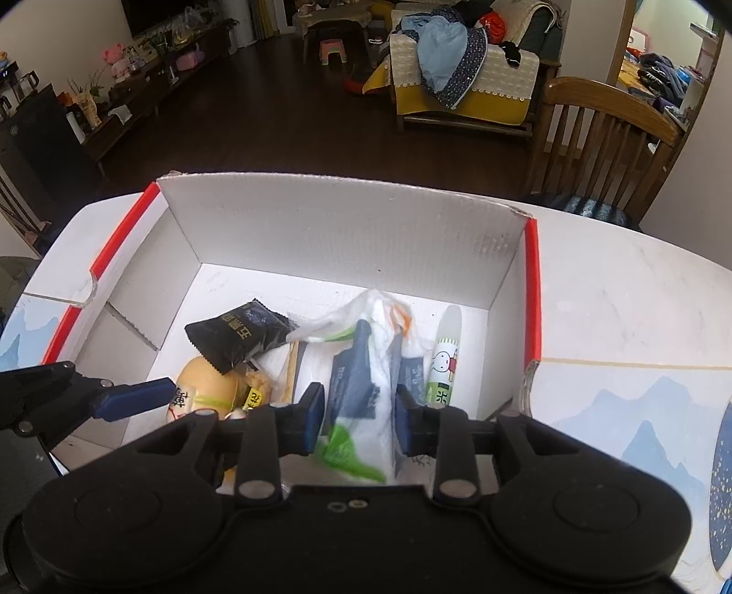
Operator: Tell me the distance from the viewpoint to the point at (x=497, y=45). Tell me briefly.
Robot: About 43.5 in from the camera.
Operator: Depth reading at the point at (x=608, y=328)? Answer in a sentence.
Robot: I'd estimate 9.9 in.
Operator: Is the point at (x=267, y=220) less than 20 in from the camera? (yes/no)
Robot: yes
